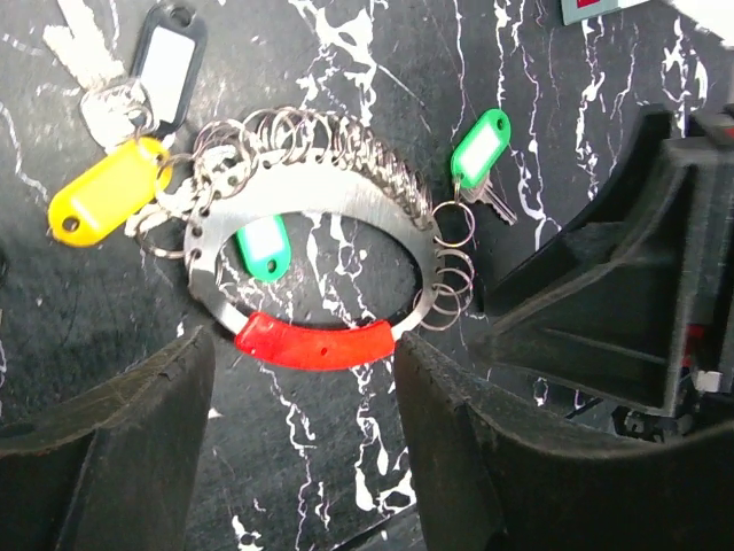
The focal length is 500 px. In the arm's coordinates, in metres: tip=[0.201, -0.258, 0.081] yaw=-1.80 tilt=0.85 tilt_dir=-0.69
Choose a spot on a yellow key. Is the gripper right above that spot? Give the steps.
Yellow key: at (117, 186)
Where the gripper would land: (237, 306)
Error right in the image ≈ -0.044 m
Error up in the image ≈ 0.046 m
Image right, in the arm's axes = (cos(yaw), sin(yaw)) = (cos(-1.80), sin(-1.80)) = (-0.227, -0.974)
Image up, in the arm's axes = (-sin(yaw), cos(yaw)) = (0.974, -0.227)
Move = error right × image right + error up × image up = -0.044 × (-0.227, -0.974) + 0.046 × (0.974, -0.227) = (0.055, 0.032) m
New position = tip + move = (0.201, -0.258) + (0.055, 0.032) = (0.256, -0.226) m
Distance to move = √(0.055² + 0.032²) = 0.064 m
Lined up (within 0.02 m)? 0.064 ≥ 0.02, so no
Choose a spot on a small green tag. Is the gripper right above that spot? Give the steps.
Small green tag: at (263, 238)
Where the gripper would land: (237, 306)
Error right in the image ≈ 0.012 m
Error up in the image ≈ 0.027 m
Image right, in the arm's axes = (cos(yaw), sin(yaw)) = (cos(-1.80), sin(-1.80)) = (-0.227, -0.974)
Image up, in the arm's axes = (-sin(yaw), cos(yaw)) = (0.974, -0.227)
Move = error right × image right + error up × image up = 0.012 × (-0.227, -0.974) + 0.027 × (0.974, -0.227) = (0.024, -0.018) m
New position = tip + move = (0.201, -0.258) + (0.024, -0.018) = (0.225, -0.276) m
Distance to move = √(0.024² + (-0.018)²) = 0.030 m
Lined up (within 0.02 m)? 0.030 ≥ 0.02, so no
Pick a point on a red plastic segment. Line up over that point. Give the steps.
Red plastic segment: at (293, 347)
Where the gripper would land: (237, 306)
Error right in the image ≈ 0.023 m
Error up in the image ≈ -0.018 m
Image right, in the arm's axes = (cos(yaw), sin(yaw)) = (cos(-1.80), sin(-1.80)) = (-0.227, -0.974)
Image up, in the arm's axes = (-sin(yaw), cos(yaw)) = (0.974, -0.227)
Move = error right × image right + error up × image up = 0.023 × (-0.227, -0.974) + (-0.018) × (0.974, -0.227) = (-0.023, -0.018) m
New position = tip + move = (0.201, -0.258) + (-0.023, -0.018) = (0.178, -0.276) m
Distance to move = √((-0.023)² + (-0.018)²) = 0.029 m
Lined up before moving (within 0.02 m)? 0.029 ≥ 0.02, so no
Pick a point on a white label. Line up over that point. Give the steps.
White label: at (171, 46)
Where the gripper would land: (237, 306)
Error right in the image ≈ -0.023 m
Error up in the image ≈ 0.098 m
Image right, in the arm's axes = (cos(yaw), sin(yaw)) = (cos(-1.80), sin(-1.80)) = (-0.227, -0.974)
Image up, in the arm's axes = (-sin(yaw), cos(yaw)) = (0.974, -0.227)
Move = error right × image right + error up × image up = -0.023 × (-0.227, -0.974) + 0.098 × (0.974, -0.227) = (0.101, 0.000) m
New position = tip + move = (0.201, -0.258) + (0.101, 0.000) = (0.302, -0.258) m
Distance to move = √(0.101² + 0.000²) = 0.101 m
Lined up before moving (within 0.02 m)? 0.101 ≥ 0.02, so no
